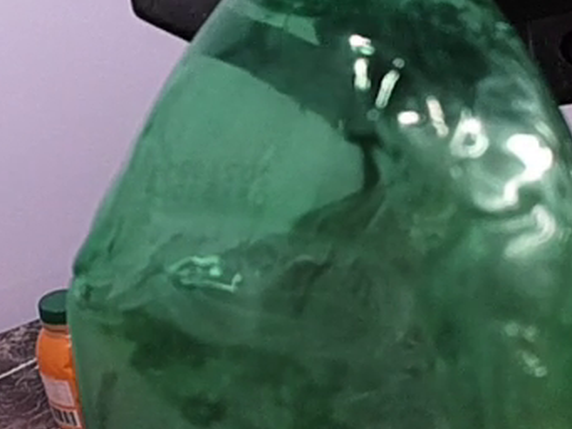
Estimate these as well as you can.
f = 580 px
the surface at x=494, y=371 depth (centimetres):
4.6
the surface at x=56, y=300 depth (centimetres):
43.6
depth to the surface at x=17, y=195 (centimetres):
62.7
distance from camera to the surface at x=49, y=191 (centimetres):
65.6
real distance the surface at x=130, y=36 to the surface at x=94, y=44 (centimetres):
5.1
